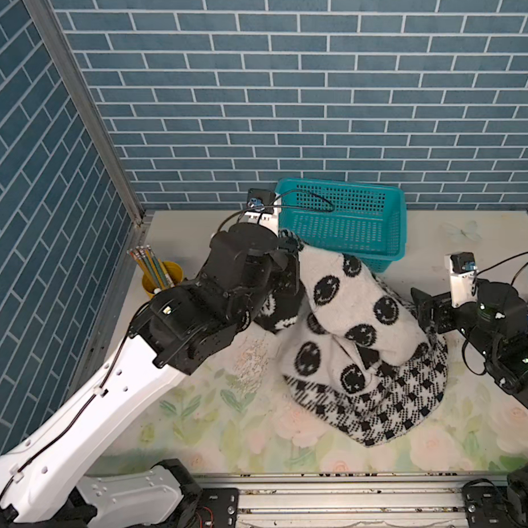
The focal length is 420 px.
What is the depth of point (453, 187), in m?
1.202
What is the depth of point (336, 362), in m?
0.890
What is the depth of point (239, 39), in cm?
88.7
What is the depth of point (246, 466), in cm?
80.3
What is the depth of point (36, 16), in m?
0.821
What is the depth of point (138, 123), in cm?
104.5
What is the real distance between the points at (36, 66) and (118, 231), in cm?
46.4
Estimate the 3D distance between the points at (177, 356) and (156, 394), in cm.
5.4
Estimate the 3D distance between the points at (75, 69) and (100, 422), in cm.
82.9
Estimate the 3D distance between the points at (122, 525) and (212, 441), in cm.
28.6
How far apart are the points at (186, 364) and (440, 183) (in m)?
0.950
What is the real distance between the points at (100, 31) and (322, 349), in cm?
79.9
